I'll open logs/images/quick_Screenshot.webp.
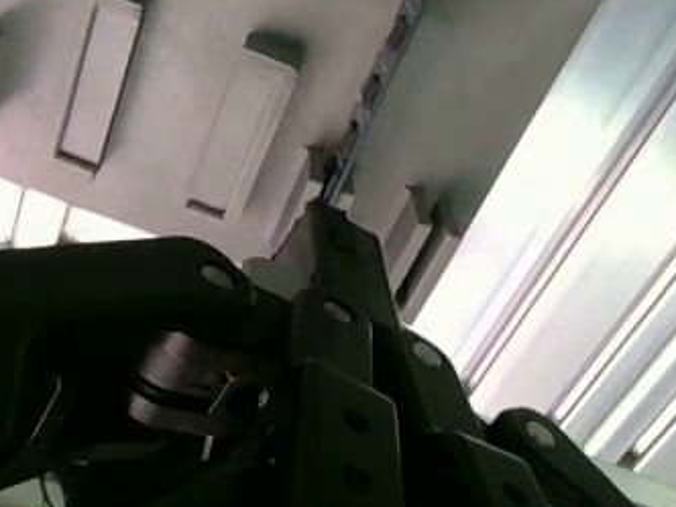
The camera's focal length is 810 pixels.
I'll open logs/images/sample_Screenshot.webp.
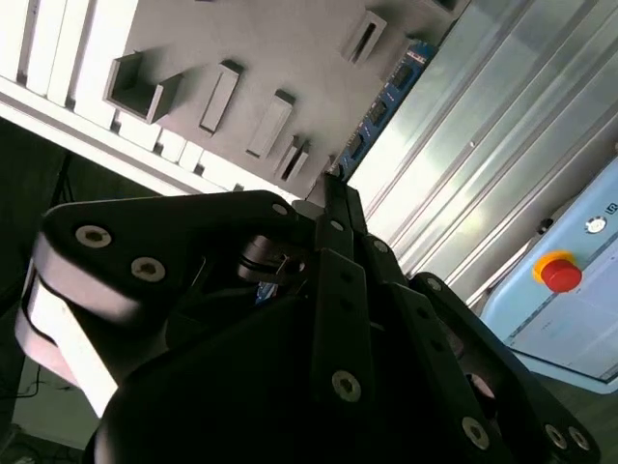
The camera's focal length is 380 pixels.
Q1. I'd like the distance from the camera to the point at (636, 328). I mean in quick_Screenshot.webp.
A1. 304 millimeters.

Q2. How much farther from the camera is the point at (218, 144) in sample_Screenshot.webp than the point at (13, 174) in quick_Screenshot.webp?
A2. 69 millimeters.

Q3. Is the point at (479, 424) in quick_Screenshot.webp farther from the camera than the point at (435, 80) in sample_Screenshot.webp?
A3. No.

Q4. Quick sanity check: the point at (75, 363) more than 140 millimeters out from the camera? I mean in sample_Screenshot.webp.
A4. No.

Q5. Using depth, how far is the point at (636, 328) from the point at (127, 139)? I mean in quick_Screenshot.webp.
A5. 193 millimeters.

